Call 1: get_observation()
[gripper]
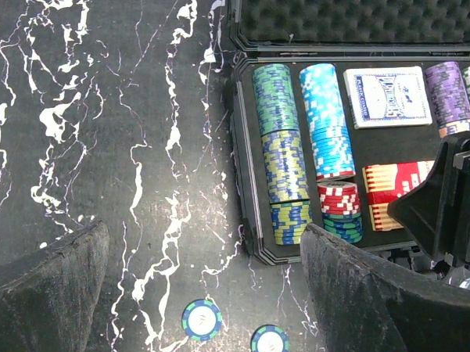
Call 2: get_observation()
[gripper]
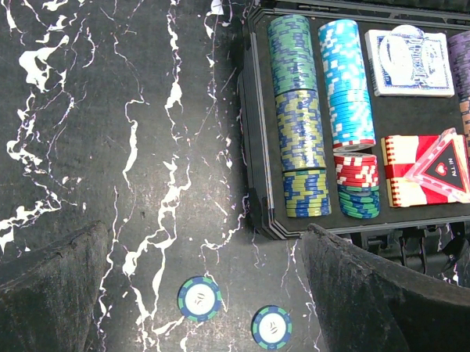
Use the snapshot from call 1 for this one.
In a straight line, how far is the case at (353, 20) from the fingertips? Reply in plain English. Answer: The distance separating the case at (353, 20) from the fingertips is 33.9 centimeters.
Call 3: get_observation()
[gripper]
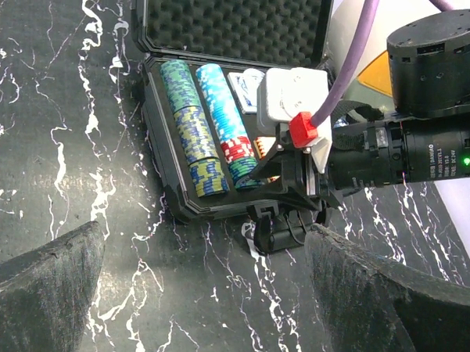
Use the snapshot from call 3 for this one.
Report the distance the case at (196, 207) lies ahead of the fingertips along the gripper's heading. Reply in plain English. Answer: The approach-axis offset between the TCP and the case at (196, 207) is 13.3 centimeters.
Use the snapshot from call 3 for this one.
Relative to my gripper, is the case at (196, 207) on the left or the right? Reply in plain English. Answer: To grasp the case at (196, 207), the jaws have to slide left.
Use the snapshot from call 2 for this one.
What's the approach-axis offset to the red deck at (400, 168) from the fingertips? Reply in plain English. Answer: The forward offset of the red deck at (400, 168) from the gripper's fingertips along the tool axis is 12.9 centimeters.
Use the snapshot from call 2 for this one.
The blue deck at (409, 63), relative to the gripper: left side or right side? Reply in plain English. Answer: Measured against the claw, the blue deck at (409, 63) lies right.
